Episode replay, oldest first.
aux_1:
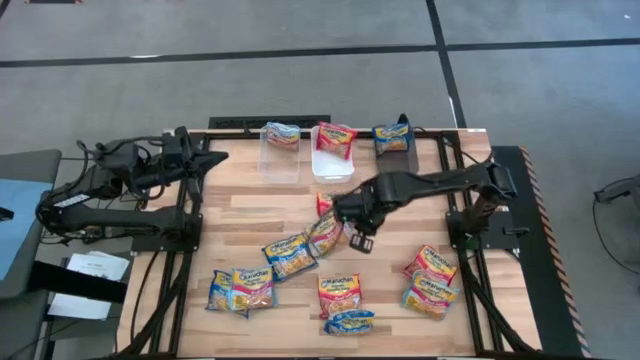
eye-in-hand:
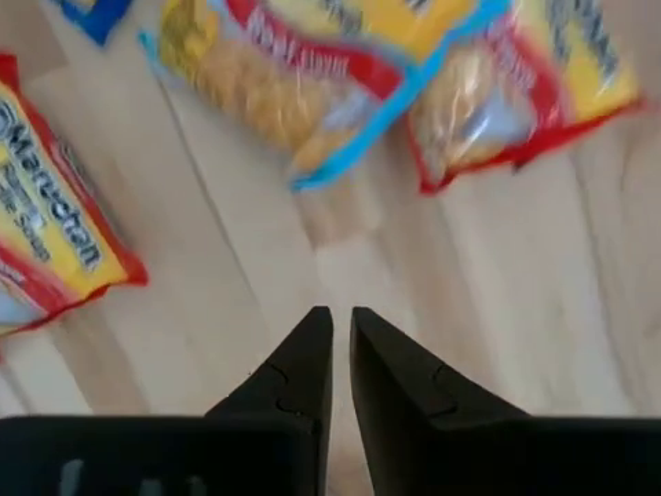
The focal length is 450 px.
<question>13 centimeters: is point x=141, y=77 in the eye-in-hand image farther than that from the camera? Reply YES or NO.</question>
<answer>YES.</answer>
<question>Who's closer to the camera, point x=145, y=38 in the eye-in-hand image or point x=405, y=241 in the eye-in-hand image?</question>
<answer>point x=145, y=38 in the eye-in-hand image</answer>
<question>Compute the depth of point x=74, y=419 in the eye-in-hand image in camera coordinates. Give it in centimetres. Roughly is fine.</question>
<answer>3</answer>
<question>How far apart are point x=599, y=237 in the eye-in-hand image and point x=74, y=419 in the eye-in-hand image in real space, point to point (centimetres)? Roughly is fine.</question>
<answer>30</answer>
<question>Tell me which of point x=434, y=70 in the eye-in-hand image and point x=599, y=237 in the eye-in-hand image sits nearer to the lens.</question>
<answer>point x=434, y=70 in the eye-in-hand image</answer>
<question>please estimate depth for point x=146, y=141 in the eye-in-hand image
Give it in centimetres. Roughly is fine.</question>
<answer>25</answer>
